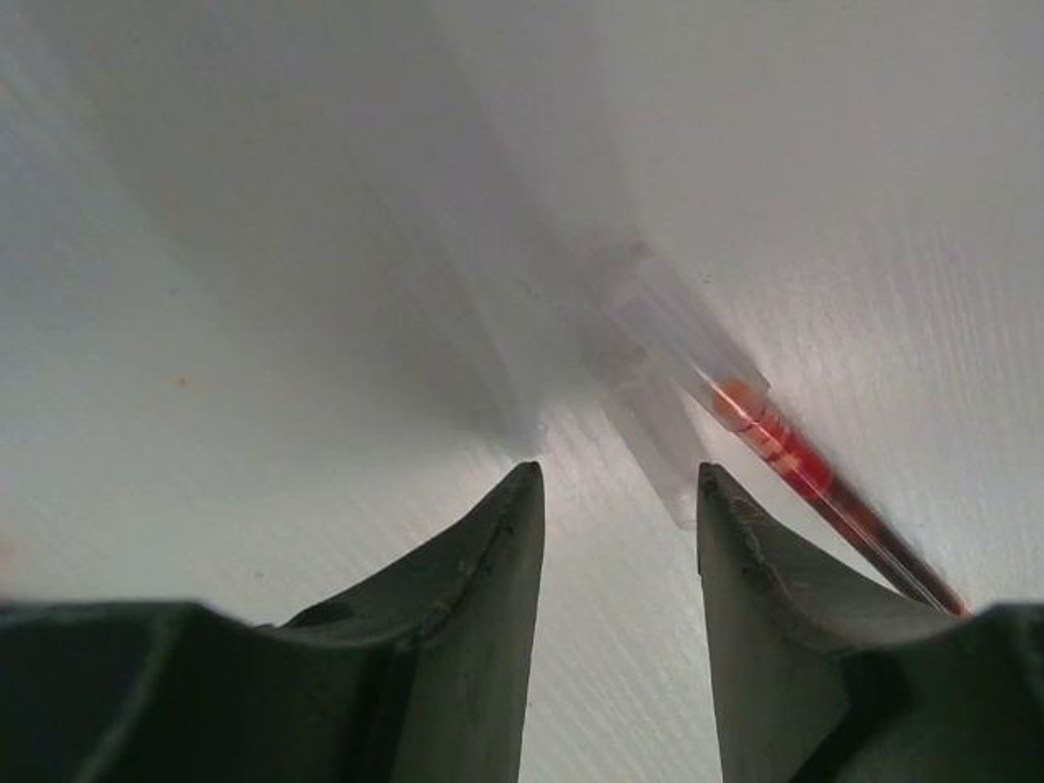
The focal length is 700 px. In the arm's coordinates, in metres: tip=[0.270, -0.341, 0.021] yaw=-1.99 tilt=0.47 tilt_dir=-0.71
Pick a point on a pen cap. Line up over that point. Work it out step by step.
Pen cap: pixel (659, 309)
Spot straight below the gripper: (613, 454)
Error right in the picture: about 0.010 m
Error up in the picture: about 0.034 m
Picture right, in the arm's axes = (cos(yaw), sin(yaw)) = (cos(-1.99), sin(-1.99)) = (-0.407, -0.913)
Picture up, in the arm's axes = (-sin(yaw), cos(yaw)) = (0.913, -0.407)
Move = error right * picture right + error up * picture up = 0.010 * (-0.407, -0.913) + 0.034 * (0.913, -0.407) = (0.027, -0.023) m
New position = tip + move = (0.270, -0.341) + (0.027, -0.023) = (0.297, -0.364) m
Distance to move = sqrt(0.027^2 + (-0.023)^2) = 0.035 m
Lined up to begin with (within 0.02 m)? 0.035 >= 0.02, so no
